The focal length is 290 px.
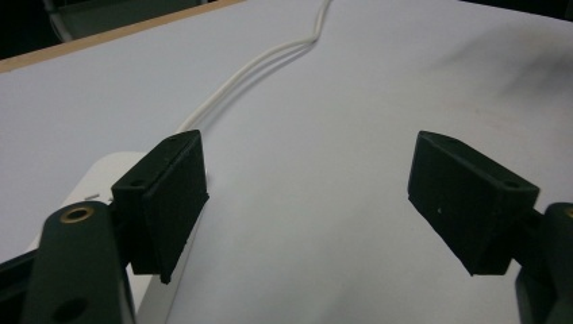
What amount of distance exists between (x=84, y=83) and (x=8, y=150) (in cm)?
11.0

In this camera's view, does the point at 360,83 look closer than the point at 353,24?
Yes

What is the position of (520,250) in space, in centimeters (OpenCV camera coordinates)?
(5.7, 2.2, 7.1)

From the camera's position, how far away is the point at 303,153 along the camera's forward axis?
0.236 m

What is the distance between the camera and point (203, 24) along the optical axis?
43.8 cm

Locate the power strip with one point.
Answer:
(102, 196)

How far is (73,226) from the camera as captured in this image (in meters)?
0.066

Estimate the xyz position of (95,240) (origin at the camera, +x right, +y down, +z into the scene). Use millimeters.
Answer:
(-40, 17, 61)

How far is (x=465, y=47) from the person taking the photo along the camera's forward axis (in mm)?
371

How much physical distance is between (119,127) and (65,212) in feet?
0.716

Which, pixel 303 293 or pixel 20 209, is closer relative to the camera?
pixel 303 293

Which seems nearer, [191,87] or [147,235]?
[147,235]

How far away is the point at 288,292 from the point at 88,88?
0.302 meters

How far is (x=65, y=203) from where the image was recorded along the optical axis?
16.2 centimetres

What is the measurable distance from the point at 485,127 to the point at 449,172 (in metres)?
0.214

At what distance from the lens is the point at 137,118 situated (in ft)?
0.892

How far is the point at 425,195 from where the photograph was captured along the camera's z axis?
0.097 metres

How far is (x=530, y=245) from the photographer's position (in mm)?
68
